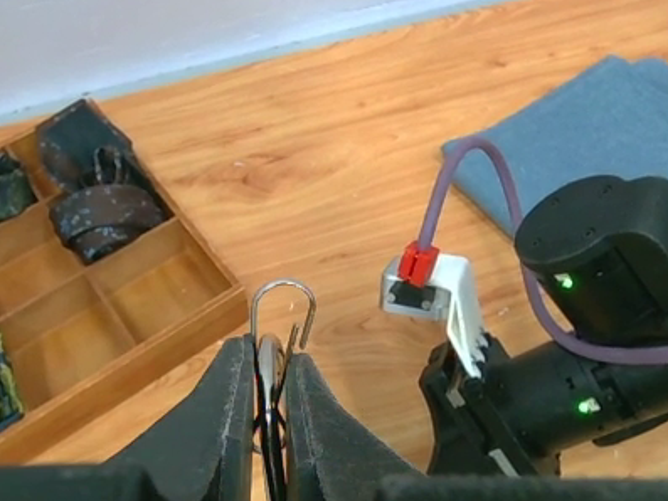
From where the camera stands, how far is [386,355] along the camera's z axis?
0.503 m

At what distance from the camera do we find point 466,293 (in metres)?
0.377

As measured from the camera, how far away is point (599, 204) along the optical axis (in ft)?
1.013

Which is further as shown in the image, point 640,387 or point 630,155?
point 630,155

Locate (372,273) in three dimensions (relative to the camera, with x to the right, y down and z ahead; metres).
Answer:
(0.031, 0.019, 0.546)

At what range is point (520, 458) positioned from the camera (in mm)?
355

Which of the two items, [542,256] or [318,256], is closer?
[542,256]

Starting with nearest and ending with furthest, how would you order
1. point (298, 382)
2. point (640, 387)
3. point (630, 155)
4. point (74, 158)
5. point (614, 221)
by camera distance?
1. point (298, 382)
2. point (614, 221)
3. point (640, 387)
4. point (74, 158)
5. point (630, 155)

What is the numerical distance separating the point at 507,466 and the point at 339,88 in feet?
1.402

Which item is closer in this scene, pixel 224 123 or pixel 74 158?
pixel 74 158

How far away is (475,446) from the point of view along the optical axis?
372mm

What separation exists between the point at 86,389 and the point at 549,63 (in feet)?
1.782

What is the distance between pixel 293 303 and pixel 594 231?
0.916 ft

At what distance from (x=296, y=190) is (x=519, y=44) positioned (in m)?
0.297

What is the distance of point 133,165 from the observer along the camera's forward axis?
1.668 feet

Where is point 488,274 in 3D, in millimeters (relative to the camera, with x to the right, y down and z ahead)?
(124, 20, 545)

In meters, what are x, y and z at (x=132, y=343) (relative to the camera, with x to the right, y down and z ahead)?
(-0.148, 0.068, 0.467)

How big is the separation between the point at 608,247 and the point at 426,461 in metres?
0.229

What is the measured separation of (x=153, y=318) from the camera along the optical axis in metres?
0.515

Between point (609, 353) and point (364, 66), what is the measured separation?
1.480 feet

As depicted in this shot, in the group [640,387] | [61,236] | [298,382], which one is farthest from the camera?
[61,236]

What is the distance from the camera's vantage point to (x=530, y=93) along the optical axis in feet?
2.183

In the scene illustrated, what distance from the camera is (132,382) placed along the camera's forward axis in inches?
18.44
